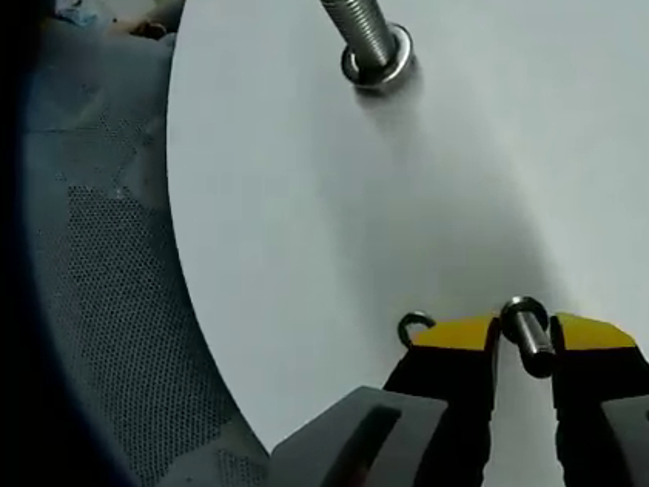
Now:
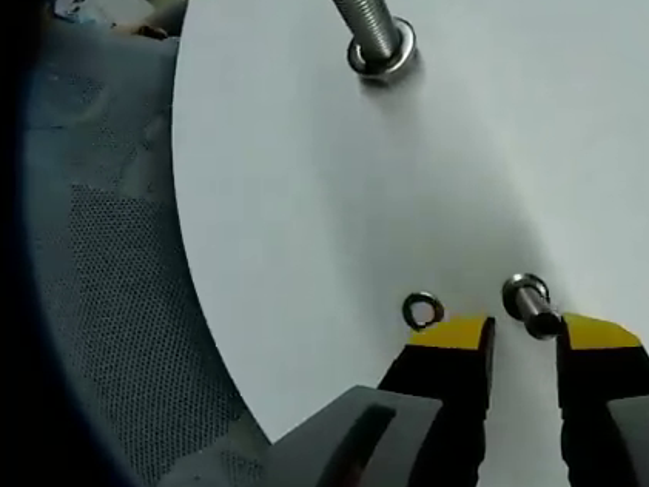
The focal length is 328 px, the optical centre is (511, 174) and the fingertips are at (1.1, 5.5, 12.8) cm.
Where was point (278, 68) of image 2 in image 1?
[273, 73]
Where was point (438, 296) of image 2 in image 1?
[433, 314]
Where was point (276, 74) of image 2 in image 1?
[271, 79]
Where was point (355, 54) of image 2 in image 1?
[349, 62]
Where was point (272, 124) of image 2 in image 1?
[266, 131]
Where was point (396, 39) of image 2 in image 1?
[392, 46]
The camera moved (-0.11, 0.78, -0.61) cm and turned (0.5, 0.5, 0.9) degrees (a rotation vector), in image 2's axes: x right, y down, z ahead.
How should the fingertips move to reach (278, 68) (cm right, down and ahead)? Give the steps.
Match in image 1: (273, 73)
Lens distortion: too large to triangulate
Depth ≈ 15.3 cm
Right of the camera ≈ -14.1 cm
Down from the camera ≈ -6.4 cm
Offset = (right, down, depth) - fingertips = (-14.1, -6.4, 15.3) - (1.1, 5.5, 12.8) = (-15.2, -11.9, 2.5) cm
Between the fingers? no
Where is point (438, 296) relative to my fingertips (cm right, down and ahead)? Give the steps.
Match in image 1: (433, 314)
Lens distortion: too large to triangulate
Depth ≈ 13.3 cm
Right of the camera ≈ -3.2 cm
Down from the camera ≈ 5.3 cm
Offset = (right, down, depth) - fingertips = (-3.2, 5.3, 13.3) - (1.1, 5.5, 12.8) = (-4.3, -0.2, 0.5) cm
Between the fingers? maybe
